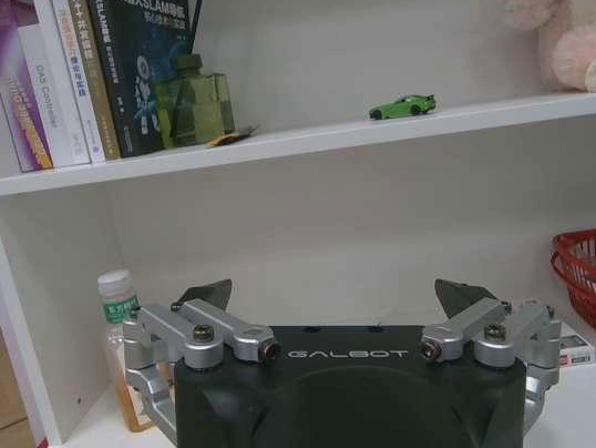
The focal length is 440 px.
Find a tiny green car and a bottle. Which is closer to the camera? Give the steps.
Tiny green car: pixel (414, 104), depth ≈ 51.7 cm
Bottle: pixel (193, 101), depth ≈ 57.4 cm
Comparison: 51.7 < 57.4
Closer: tiny green car
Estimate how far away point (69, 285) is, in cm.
61.0
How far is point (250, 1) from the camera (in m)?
0.663
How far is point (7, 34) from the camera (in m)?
0.512
